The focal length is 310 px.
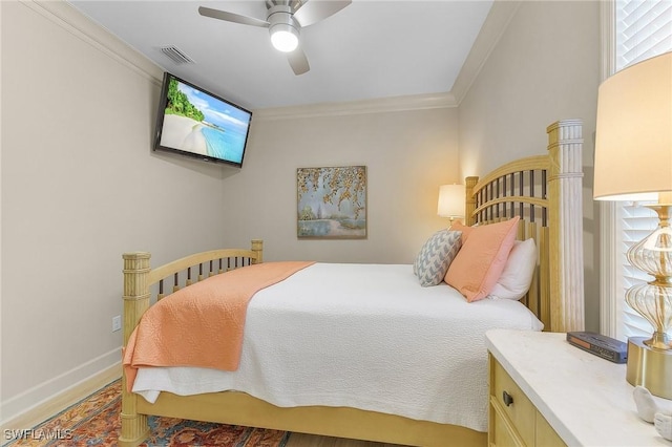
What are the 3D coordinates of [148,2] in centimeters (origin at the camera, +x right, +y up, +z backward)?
(-123, 145, -203)

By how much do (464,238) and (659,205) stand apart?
1.22m

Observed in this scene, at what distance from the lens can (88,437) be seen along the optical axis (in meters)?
1.66

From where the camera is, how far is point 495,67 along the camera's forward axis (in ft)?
7.82

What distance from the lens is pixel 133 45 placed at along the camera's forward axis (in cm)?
254

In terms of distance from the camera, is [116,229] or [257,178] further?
[257,178]

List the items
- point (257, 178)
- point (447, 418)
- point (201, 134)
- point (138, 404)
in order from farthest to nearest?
point (257, 178) > point (201, 134) > point (138, 404) > point (447, 418)

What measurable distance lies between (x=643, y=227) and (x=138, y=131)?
3.31 metres

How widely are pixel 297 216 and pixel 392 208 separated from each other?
46.2 inches

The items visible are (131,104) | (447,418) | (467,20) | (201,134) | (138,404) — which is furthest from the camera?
(201,134)

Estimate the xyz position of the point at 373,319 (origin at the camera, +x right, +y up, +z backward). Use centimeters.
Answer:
(17, -44, -141)

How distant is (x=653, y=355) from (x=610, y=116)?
0.56 metres

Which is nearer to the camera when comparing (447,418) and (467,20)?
(447,418)

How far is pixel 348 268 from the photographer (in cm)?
262

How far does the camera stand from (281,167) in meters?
3.92

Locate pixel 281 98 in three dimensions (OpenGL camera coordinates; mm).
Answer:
(-622, 1443, -3555)

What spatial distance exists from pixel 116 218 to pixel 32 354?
1.03 m

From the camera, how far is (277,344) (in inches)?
57.8

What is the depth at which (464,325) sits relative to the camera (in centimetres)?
133

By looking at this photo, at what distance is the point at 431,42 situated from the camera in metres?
2.48

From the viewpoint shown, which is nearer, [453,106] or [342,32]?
[342,32]

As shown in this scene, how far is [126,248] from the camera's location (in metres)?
2.57

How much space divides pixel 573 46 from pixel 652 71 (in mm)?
1047
